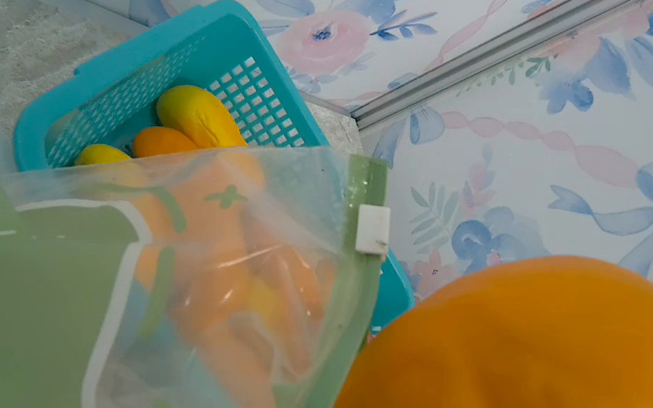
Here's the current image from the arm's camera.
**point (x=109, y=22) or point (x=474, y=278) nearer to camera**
point (x=474, y=278)

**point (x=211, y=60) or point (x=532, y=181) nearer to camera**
point (x=211, y=60)

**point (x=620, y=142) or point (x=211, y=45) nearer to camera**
point (x=211, y=45)

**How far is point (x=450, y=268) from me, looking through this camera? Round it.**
about 77 centimeters

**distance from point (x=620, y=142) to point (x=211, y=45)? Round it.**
about 56 centimeters

